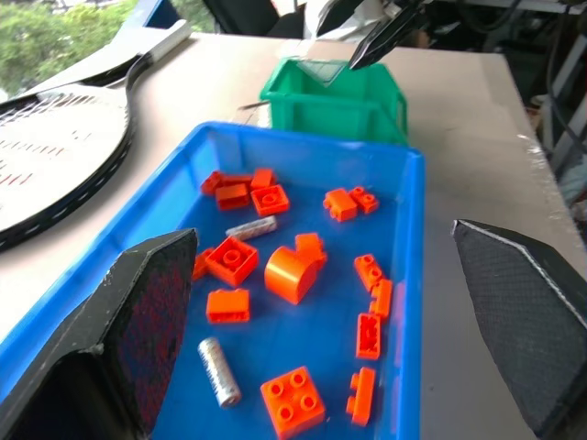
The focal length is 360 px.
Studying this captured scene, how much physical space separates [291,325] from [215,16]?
3.127 ft

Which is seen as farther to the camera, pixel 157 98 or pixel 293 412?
pixel 157 98

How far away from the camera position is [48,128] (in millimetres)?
465

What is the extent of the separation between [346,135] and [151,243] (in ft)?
1.11

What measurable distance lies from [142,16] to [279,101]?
32.54 inches

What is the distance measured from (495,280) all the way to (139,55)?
0.67 m

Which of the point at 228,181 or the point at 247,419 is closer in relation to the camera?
the point at 247,419

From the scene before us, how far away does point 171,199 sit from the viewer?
32.8 centimetres

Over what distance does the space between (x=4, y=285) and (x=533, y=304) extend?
1.215ft

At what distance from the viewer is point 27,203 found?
35.9 cm

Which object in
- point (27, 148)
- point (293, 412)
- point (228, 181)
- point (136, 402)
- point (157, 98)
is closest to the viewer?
point (136, 402)

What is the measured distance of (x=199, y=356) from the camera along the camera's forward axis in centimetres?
25.0

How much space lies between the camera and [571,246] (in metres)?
0.32

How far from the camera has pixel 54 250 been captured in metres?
0.33

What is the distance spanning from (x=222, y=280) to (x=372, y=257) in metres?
0.13

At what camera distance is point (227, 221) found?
0.34 metres

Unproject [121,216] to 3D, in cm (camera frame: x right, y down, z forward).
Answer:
(-12.8, -0.5, 26.8)

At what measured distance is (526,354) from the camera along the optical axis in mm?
69

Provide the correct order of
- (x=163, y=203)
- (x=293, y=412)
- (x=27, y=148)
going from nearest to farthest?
(x=293, y=412) < (x=163, y=203) < (x=27, y=148)

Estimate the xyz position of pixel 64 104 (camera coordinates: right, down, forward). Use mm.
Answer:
(-329, -170, 512)

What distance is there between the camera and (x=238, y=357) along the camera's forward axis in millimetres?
248

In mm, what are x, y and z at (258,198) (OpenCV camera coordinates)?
(-35, -24, 353)
